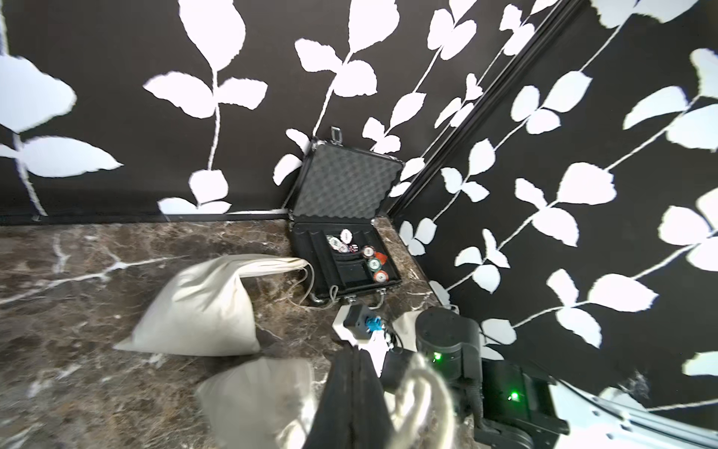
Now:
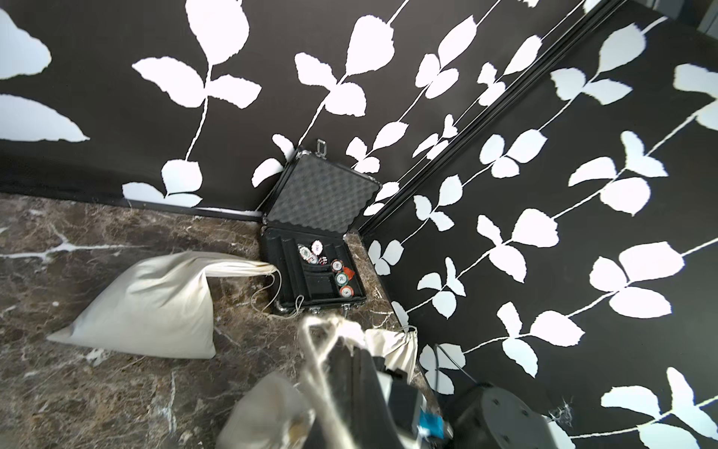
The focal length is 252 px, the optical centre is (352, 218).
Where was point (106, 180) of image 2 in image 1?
[144, 200]
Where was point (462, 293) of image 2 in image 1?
[506, 265]
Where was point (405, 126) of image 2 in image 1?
[423, 95]
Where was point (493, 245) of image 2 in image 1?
[535, 209]
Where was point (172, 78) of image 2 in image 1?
[182, 92]
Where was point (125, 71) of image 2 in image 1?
[138, 94]
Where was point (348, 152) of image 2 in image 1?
[365, 134]
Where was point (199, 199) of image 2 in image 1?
[228, 205]
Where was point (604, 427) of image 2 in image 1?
[689, 398]
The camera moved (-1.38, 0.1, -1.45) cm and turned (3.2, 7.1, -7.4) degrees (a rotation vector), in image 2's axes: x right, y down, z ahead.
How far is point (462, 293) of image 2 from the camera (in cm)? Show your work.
Same point in image 1: (506, 265)
Lens distortion: small
Without the rotation = (506, 265) rotated by (-3.2, -7.1, 7.4) degrees = (460, 293)
Parallax in x = 460 - 462 = -2 px, too small to triangulate
Estimated depth ~ 78.7 cm
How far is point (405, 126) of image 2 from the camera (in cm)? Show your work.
Same point in image 1: (423, 95)
Lens distortion: small, but non-square pixels can throw off triangulation
Estimated depth ~ 68.0 cm
